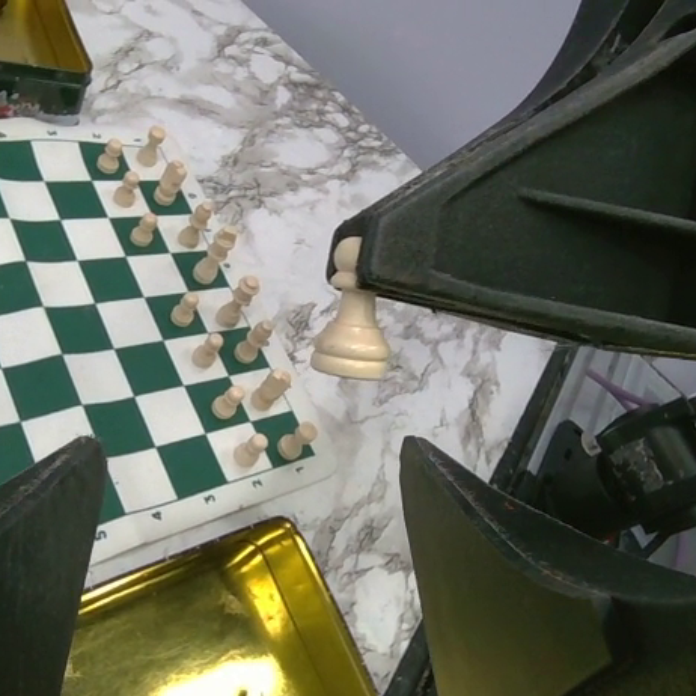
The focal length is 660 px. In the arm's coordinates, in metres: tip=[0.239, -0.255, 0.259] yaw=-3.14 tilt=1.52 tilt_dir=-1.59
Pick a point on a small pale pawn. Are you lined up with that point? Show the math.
Small pale pawn: at (250, 448)
Going straight down, the gripper lands at: (57, 670)
Gap right in the picture ≈ 0.092 m
Gap up in the picture ≈ 0.138 m
Picture right, in the arm's axes = (cos(yaw), sin(yaw)) = (cos(-3.14), sin(-3.14)) = (-1.000, -0.002)
Picture up, in the arm's axes = (-sin(yaw), cos(yaw)) = (0.002, -1.000)
Move = gap right × picture right + gap up × picture up = 0.092 × (-1.000, -0.002) + 0.138 × (0.002, -1.000) = (-0.092, -0.138) m
New position = tip + move = (0.239, -0.255) + (-0.092, -0.138) = (0.147, -0.393) m
Distance to move = √((-0.092)² + (-0.138)²) = 0.166 m
Lined up (within 0.02 m)? 0.166 ≥ 0.02, so no
